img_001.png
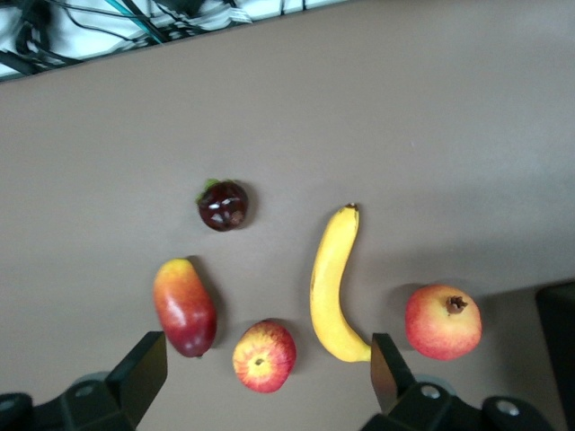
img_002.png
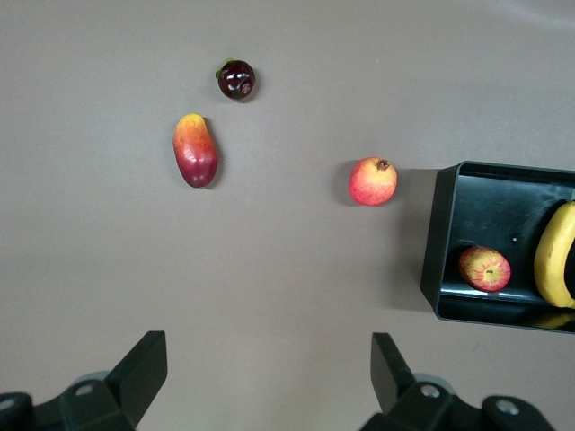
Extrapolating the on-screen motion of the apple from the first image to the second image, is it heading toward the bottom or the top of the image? The top.
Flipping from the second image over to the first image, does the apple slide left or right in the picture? Left.
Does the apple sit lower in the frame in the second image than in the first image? No.
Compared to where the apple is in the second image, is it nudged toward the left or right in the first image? Left.
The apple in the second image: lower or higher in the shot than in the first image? Higher.
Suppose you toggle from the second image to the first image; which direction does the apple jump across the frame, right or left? Left.
